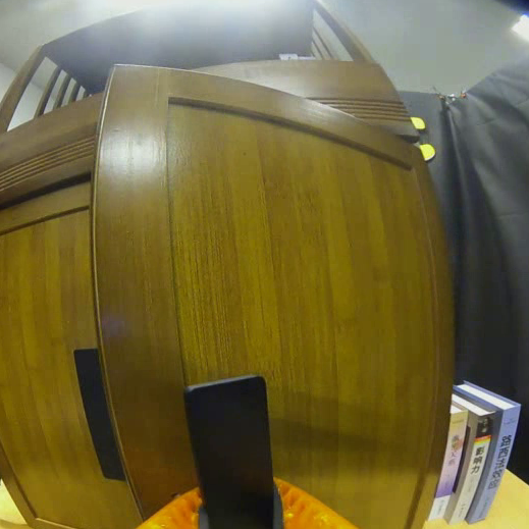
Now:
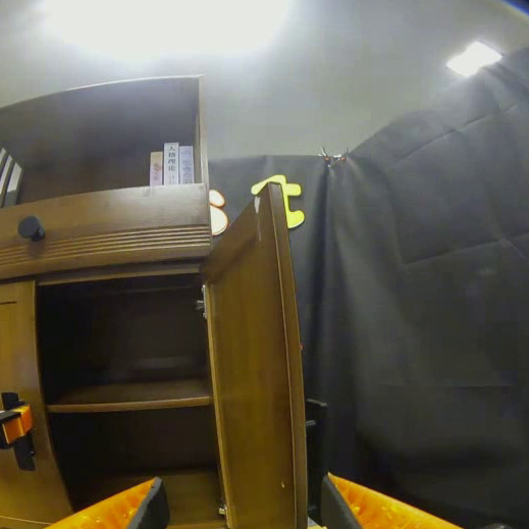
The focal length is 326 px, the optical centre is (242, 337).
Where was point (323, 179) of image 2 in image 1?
[444, 116]
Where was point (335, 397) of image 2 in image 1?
[485, 357]
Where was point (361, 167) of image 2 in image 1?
[488, 103]
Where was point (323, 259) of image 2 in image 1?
[461, 198]
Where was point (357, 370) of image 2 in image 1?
[516, 326]
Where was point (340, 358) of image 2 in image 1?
[493, 312]
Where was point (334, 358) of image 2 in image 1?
[485, 312]
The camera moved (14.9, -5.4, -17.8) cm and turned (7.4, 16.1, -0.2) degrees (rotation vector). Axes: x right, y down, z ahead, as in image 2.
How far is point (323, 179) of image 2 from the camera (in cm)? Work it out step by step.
Match in image 1: (444, 116)
Lens distortion: too large to triangulate
Estimated depth ≈ 122.6 cm
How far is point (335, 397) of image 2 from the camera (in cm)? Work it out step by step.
Match in image 1: (485, 357)
Lens distortion: too large to triangulate
Estimated depth ≈ 109.1 cm
